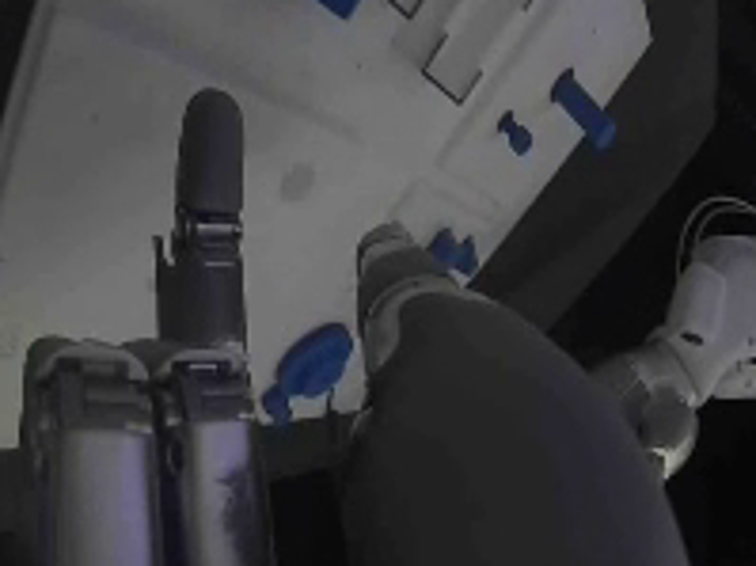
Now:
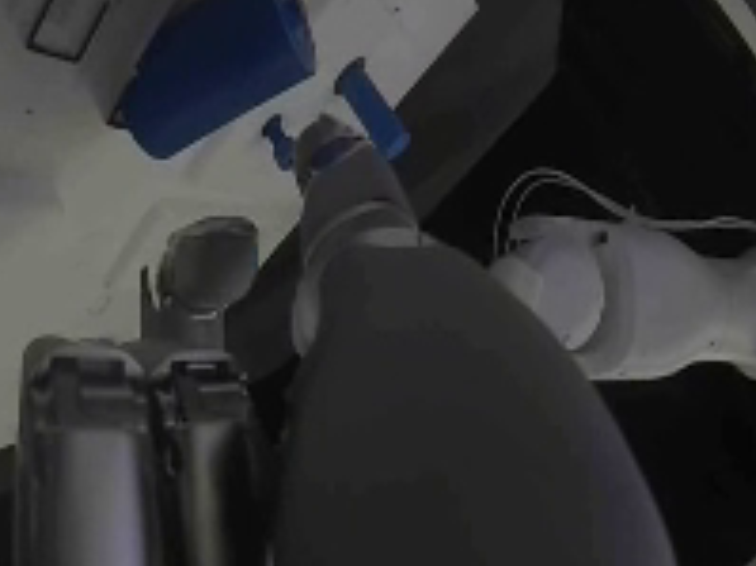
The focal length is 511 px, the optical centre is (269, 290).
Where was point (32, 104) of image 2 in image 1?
[360, 53]
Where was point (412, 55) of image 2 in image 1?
[606, 74]
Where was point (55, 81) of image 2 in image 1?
[377, 39]
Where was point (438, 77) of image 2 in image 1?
[627, 100]
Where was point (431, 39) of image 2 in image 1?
[617, 67]
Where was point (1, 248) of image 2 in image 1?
[317, 173]
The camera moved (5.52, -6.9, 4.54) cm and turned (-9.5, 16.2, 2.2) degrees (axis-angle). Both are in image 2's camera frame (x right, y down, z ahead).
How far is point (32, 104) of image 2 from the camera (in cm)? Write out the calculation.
Match in image 1: (360, 53)
Lens distortion: too large to triangulate
Depth ≈ 15.3 cm
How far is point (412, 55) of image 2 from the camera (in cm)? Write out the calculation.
Match in image 1: (606, 74)
Lens distortion: too large to triangulate
Depth ≈ 30.1 cm
